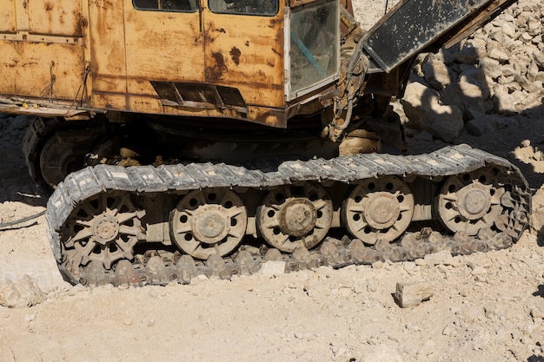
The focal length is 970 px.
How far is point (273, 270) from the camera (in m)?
9.672
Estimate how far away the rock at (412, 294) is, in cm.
891.4
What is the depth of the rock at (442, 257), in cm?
991.8
